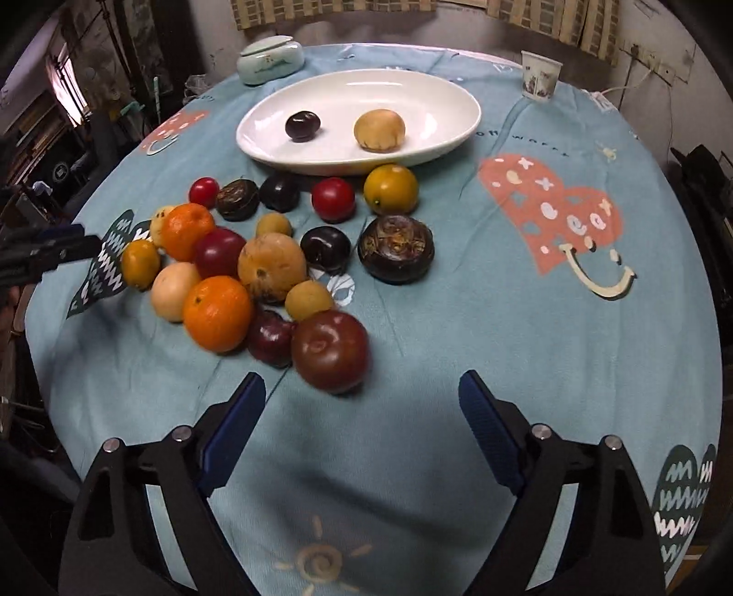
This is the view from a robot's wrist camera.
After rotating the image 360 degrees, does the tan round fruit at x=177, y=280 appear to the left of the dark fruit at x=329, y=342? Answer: Yes
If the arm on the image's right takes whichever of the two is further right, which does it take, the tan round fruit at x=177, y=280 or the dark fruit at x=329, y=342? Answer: The dark fruit
